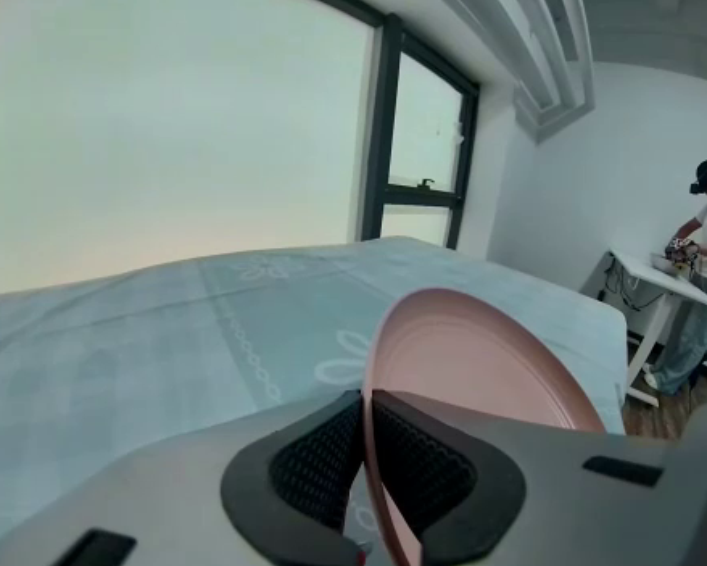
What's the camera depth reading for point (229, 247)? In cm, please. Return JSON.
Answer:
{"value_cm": 90.0}
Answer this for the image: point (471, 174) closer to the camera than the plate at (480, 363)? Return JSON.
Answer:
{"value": false}
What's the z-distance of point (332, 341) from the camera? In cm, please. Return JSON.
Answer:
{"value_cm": 31.4}
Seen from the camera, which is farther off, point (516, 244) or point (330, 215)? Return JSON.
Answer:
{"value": "point (516, 244)"}
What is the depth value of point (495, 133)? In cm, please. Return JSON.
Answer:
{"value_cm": 139.0}
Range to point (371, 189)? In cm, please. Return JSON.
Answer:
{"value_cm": 115.2}
